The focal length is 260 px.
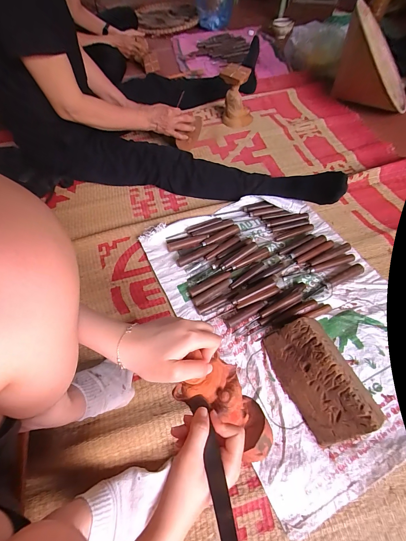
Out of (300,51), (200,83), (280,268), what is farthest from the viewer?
(300,51)

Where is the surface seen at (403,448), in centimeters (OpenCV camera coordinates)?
(33.4, 30.0, 45.1)

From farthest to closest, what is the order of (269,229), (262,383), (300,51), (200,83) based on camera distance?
(300,51)
(200,83)
(269,229)
(262,383)

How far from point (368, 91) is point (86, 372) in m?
1.309

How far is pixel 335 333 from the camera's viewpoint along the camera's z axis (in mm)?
574

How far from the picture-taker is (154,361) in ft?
0.912

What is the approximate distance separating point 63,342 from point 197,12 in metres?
2.150

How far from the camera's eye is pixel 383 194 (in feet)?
2.679

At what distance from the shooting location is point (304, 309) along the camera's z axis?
584 millimetres

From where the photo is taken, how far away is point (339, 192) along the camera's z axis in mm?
667

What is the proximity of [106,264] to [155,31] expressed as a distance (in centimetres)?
158.1

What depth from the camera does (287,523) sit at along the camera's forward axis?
405 mm

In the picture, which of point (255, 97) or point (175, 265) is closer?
point (175, 265)

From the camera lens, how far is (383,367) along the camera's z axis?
52.9cm

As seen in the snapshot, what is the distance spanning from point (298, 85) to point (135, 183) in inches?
36.99

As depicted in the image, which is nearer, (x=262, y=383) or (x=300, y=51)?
(x=262, y=383)

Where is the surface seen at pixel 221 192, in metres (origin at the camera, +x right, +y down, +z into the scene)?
(0.051, -0.229, 0.788)

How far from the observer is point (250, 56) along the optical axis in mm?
1279

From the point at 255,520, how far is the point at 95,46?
1.521 m

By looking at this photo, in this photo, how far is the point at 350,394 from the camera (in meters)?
0.448

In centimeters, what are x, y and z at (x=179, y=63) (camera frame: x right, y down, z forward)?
(-12.2, -102.5, 132.7)

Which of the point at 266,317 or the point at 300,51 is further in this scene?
the point at 300,51

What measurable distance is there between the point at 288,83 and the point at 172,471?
1503 mm
